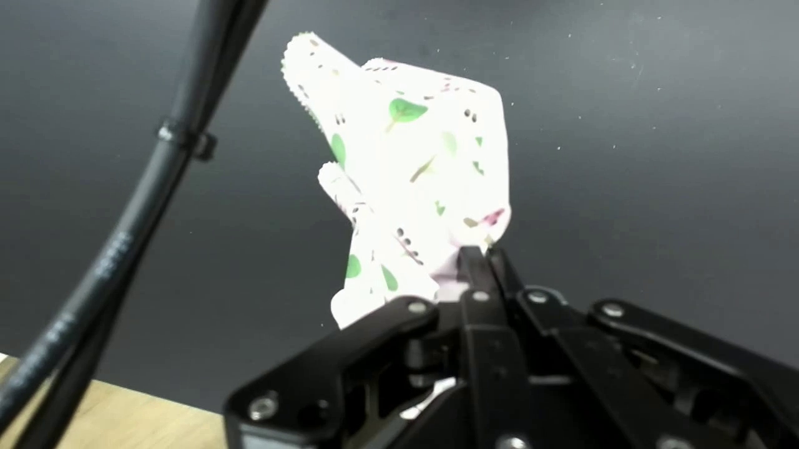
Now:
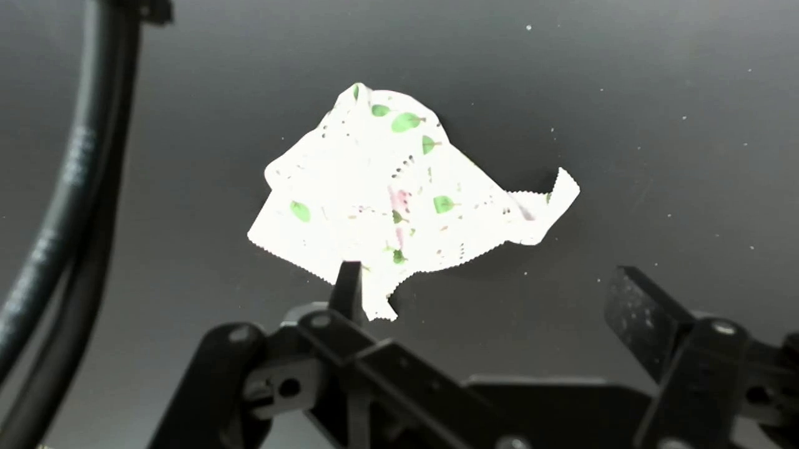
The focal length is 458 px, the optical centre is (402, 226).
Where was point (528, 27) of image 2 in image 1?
out of view
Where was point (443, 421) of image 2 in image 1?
on the gripper
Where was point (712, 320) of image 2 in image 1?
on the gripper
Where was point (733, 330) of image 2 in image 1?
on the gripper
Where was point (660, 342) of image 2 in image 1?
on the gripper
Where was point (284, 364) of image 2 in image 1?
on the gripper
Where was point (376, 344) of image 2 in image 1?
on the gripper
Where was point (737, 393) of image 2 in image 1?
on the gripper
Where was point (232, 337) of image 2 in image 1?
on the gripper
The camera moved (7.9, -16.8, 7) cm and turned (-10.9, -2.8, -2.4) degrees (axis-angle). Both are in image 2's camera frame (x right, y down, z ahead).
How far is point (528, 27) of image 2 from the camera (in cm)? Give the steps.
In image 1: out of view, so can't triangulate
Depth ≈ 26.2 cm
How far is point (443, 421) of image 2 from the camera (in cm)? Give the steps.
In image 1: it moves with the camera, so can't triangulate
Depth ≈ 7.5 cm
